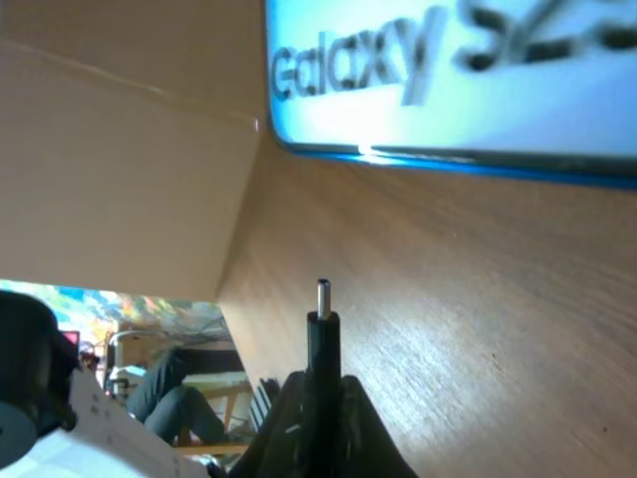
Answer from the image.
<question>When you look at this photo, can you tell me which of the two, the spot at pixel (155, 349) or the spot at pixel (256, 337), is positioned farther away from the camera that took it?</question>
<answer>the spot at pixel (155, 349)</answer>
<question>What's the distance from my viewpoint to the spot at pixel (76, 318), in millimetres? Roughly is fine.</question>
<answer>approx. 2184 mm</answer>
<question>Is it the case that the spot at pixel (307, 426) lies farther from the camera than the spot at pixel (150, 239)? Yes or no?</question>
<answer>no</answer>
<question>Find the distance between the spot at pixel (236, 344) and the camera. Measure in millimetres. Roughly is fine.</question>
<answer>approx. 790 mm</answer>
